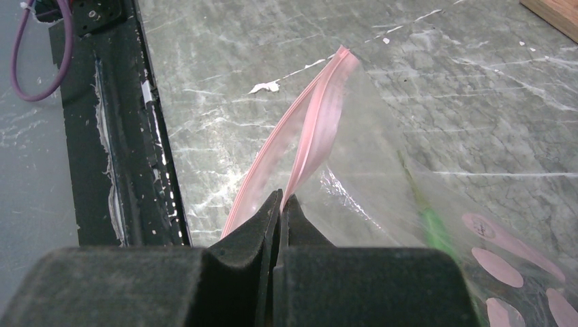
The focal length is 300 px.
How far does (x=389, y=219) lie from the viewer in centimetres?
25.6

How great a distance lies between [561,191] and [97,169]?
1.475 ft

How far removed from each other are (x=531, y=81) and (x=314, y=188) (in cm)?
21.8

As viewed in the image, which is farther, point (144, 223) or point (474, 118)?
point (144, 223)

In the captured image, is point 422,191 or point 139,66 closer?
point 422,191

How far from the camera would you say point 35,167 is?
353 mm

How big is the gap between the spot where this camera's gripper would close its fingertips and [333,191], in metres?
0.130

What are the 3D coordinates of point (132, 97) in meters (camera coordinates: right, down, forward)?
(-0.193, -0.077, 0.350)

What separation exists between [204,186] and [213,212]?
0.095 feet

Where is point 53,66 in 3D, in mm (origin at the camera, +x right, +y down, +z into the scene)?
(-320, -127, 389)

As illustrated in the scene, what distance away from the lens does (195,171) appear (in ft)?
1.018

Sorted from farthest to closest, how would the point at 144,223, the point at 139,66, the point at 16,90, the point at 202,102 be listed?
1. the point at 16,90
2. the point at 139,66
3. the point at 202,102
4. the point at 144,223

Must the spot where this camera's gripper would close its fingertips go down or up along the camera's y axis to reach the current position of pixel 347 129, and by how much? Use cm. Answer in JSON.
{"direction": "up", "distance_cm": 5.0}

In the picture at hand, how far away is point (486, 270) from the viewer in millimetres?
230

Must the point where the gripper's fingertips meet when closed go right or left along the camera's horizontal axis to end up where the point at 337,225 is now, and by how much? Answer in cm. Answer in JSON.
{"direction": "right", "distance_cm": 4.4}

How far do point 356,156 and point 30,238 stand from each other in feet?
1.215

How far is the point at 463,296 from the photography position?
0.031 meters

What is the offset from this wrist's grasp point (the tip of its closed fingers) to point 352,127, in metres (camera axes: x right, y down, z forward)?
(0.061, -0.052, 0.136)

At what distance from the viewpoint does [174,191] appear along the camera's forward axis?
31.0 cm

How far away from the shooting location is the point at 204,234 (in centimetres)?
29.1

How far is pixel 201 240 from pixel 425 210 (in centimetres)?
21.0

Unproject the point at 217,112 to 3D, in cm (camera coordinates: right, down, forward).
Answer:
(-8.4, -5.5, 32.3)

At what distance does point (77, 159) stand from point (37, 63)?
17.0 centimetres

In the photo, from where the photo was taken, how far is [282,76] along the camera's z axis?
317 millimetres

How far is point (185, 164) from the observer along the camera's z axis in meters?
0.315

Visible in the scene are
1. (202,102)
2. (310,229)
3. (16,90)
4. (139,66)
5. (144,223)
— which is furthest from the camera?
(16,90)

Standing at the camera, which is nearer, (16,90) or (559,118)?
(559,118)
